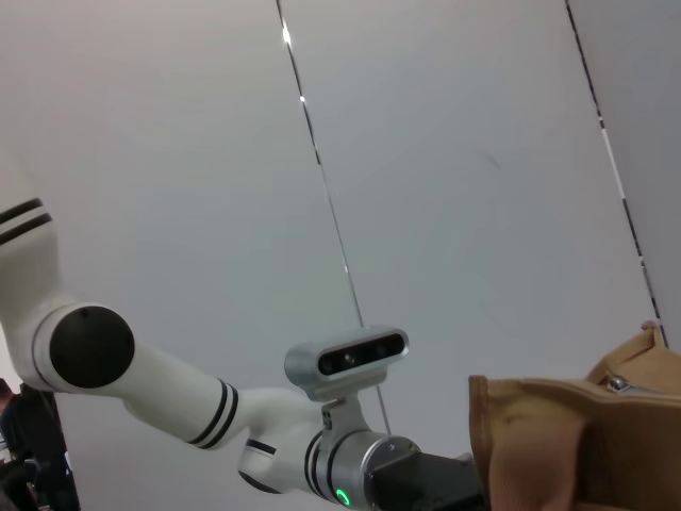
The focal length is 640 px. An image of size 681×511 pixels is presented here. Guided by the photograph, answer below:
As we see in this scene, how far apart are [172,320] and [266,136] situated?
0.264m

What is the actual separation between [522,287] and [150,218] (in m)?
0.501

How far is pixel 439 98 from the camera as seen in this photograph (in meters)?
0.885

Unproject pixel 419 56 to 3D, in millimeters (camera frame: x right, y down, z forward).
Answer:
(98, -274, 884)

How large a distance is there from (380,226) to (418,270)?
7.9cm

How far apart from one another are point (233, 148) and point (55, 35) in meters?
0.256

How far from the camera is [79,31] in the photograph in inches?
32.10

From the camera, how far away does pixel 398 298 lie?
85.6 cm

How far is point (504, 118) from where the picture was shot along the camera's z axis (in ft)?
2.945

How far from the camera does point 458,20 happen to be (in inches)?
35.29

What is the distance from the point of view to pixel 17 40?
80.3cm

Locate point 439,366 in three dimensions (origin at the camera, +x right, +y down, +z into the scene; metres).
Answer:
(0.123, 0.146, 0.859)

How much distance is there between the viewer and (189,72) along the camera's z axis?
83.3 centimetres

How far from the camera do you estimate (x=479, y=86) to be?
895mm

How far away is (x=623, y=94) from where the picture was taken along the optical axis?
2.829 ft

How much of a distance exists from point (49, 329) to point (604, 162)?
2.466ft

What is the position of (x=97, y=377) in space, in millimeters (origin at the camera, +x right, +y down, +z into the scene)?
(-186, 90, 483)

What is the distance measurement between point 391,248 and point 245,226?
194 millimetres
